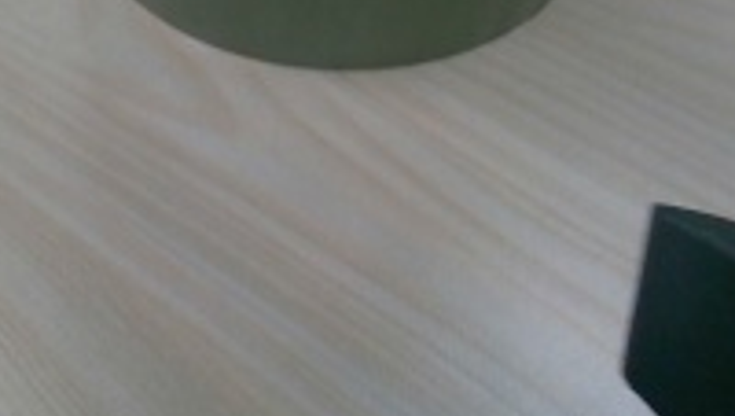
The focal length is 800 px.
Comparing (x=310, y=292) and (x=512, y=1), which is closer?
(x=310, y=292)

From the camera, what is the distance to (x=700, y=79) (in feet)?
0.785

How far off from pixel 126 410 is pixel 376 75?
0.114m

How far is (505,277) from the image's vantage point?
199 millimetres

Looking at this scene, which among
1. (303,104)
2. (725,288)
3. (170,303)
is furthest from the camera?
(303,104)

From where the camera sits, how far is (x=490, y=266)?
20.0 centimetres

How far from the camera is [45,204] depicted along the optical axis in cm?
19.4

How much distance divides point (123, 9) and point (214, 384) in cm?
12.0

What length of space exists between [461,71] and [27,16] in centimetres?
12.9

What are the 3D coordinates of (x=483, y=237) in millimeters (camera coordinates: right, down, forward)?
(27, 7, 204)

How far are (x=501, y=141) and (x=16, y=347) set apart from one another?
0.437ft

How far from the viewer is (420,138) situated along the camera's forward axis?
0.218 meters

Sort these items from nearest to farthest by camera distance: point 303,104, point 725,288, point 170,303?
point 725,288 < point 170,303 < point 303,104

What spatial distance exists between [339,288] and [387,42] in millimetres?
70

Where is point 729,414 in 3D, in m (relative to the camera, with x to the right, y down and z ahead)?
(0.037, 0.021, 0.091)

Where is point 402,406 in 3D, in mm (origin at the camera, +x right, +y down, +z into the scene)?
(7, 43, 179)

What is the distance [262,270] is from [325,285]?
15 millimetres

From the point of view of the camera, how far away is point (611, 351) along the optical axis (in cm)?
19.2

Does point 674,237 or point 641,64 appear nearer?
point 674,237

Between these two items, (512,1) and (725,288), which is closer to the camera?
(725,288)

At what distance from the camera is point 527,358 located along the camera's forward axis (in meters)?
0.189

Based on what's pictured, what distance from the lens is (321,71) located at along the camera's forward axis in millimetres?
226

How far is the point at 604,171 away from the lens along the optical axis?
0.218 metres
